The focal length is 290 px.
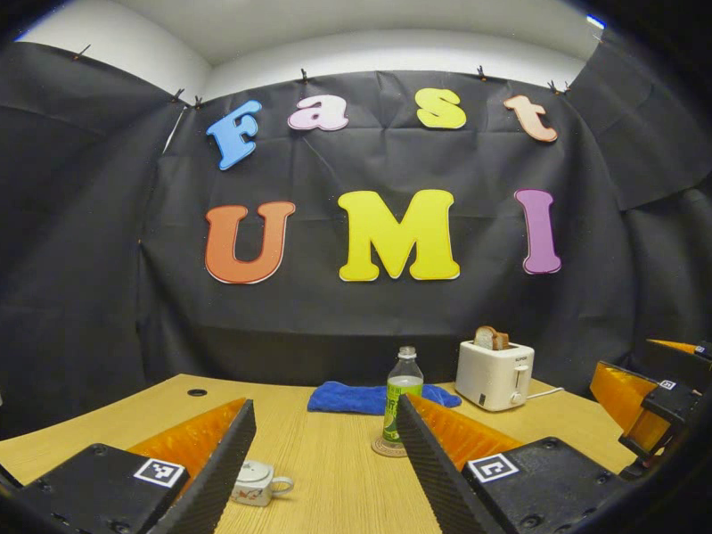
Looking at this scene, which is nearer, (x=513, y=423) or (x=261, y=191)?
(x=513, y=423)

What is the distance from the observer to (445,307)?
0.736m

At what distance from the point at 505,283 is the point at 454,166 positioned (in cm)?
43.4

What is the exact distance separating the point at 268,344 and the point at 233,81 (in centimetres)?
140.5

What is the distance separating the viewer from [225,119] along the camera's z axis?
0.965 metres

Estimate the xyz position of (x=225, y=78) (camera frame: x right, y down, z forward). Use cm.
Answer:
(-63.1, -115.5, 106.8)

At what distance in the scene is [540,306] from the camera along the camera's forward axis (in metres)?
0.717

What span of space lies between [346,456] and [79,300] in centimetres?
90.3

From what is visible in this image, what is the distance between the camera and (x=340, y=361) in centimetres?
73.8

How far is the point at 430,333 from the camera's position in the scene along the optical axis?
2.380 feet

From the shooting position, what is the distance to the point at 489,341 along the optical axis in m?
0.579

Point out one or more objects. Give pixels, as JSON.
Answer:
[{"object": "light wooden table", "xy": [322, 510]}]

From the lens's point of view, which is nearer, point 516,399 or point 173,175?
point 516,399

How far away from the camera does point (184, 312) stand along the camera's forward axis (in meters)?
0.787

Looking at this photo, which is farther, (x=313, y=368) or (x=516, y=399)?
(x=313, y=368)

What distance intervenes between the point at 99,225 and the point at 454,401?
3.944 ft

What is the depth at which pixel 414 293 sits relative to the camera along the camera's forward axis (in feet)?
2.475

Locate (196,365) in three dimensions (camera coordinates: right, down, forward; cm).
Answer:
(-51.5, 36.4, 77.1)
